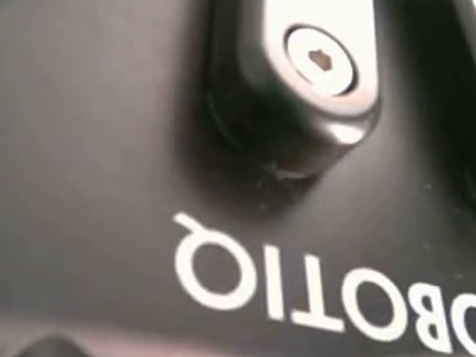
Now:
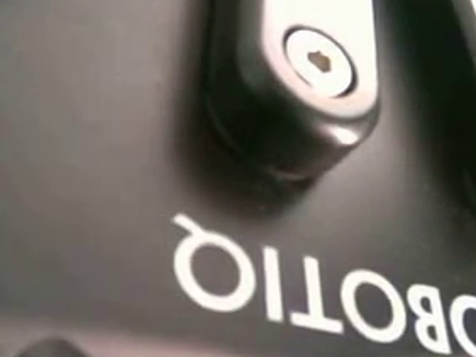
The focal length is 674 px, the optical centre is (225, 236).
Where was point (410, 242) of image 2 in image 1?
moved
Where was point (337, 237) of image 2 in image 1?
moved
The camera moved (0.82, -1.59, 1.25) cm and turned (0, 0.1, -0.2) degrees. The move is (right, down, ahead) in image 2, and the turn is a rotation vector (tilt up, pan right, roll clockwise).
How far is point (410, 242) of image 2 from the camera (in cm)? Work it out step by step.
Same point in image 1: it moved, so can't triangulate
Depth by eye ≈ 8.3 cm
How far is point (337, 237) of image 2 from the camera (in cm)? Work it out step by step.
Same point in image 1: it moved, so can't triangulate
Depth by eye ≈ 7.8 cm
